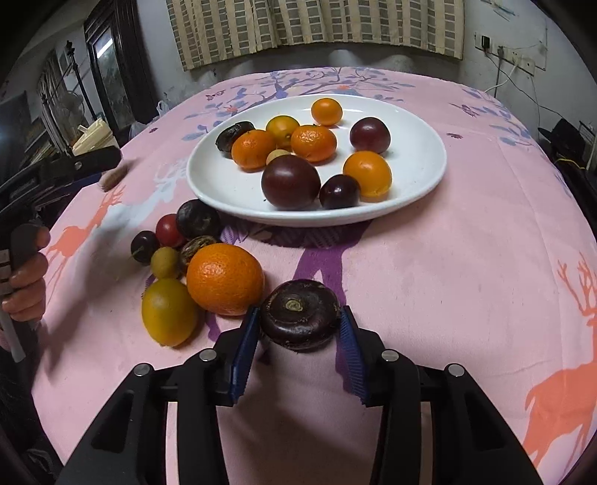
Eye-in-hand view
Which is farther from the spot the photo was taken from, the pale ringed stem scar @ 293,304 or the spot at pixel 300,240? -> The spot at pixel 300,240.
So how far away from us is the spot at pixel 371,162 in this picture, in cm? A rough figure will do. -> Approximately 15 cm.
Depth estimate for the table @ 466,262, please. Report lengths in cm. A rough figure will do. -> Approximately 13 cm.
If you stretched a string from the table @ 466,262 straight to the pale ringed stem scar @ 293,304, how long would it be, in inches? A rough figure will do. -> Approximately 5 in.
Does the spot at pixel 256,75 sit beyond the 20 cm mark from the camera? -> Yes.
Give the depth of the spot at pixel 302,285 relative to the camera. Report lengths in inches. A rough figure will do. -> Approximately 5 in.
